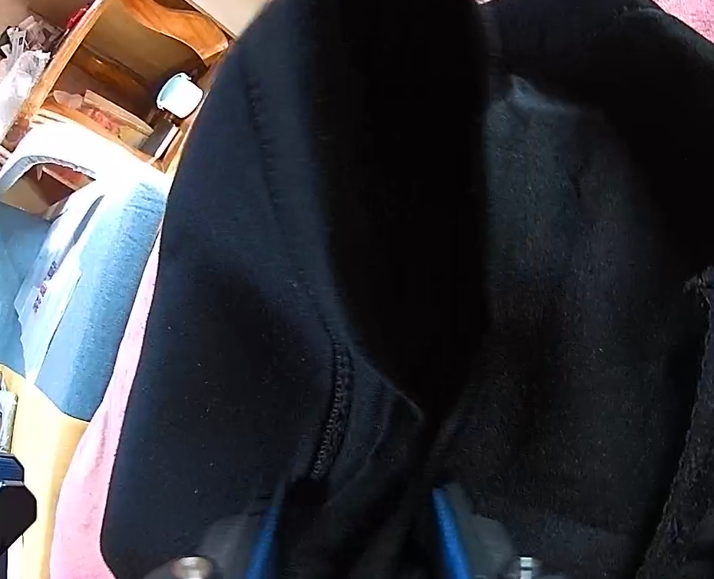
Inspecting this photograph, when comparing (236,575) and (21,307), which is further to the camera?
(21,307)

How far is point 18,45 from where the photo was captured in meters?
1.011

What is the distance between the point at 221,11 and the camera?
1182mm

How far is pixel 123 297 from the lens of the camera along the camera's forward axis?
63.6cm

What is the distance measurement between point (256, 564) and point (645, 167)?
0.405 feet

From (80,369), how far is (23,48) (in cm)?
114.6

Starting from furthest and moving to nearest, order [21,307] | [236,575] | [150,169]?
[21,307]
[150,169]
[236,575]

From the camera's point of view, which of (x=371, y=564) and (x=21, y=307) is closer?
(x=371, y=564)

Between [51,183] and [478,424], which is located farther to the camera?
[51,183]

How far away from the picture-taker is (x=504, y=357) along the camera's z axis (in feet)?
0.353

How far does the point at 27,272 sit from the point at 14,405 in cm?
35.7

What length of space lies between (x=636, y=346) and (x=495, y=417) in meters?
0.038

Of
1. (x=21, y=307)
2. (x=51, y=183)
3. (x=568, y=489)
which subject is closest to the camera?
(x=568, y=489)

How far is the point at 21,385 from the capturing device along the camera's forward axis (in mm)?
743

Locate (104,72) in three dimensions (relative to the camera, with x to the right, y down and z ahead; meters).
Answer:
(-0.801, -0.730, 1.255)

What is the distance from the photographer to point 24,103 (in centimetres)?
77.6

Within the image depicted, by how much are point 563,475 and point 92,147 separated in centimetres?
79.8

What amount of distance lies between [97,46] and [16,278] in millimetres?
779

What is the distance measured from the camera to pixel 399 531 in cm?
10.2

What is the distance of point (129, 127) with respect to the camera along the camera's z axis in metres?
1.149

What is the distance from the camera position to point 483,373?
0.359 ft

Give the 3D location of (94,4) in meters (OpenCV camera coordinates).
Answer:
(-0.608, -0.702, 0.846)

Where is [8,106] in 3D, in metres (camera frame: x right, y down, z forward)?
(-0.764, -0.441, 0.783)
